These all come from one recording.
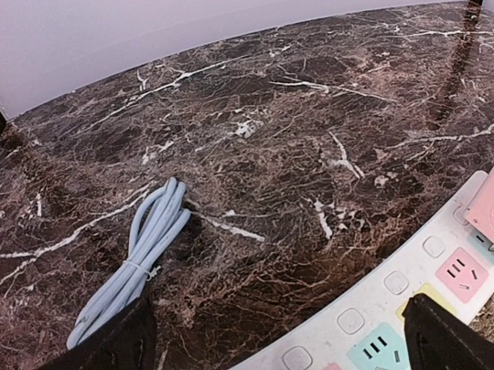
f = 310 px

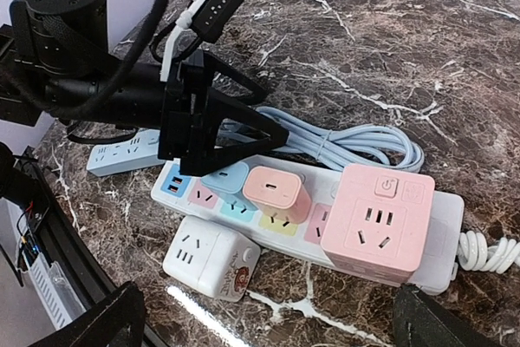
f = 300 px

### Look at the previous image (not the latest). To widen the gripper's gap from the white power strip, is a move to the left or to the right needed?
left

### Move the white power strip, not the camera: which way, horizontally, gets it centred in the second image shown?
right

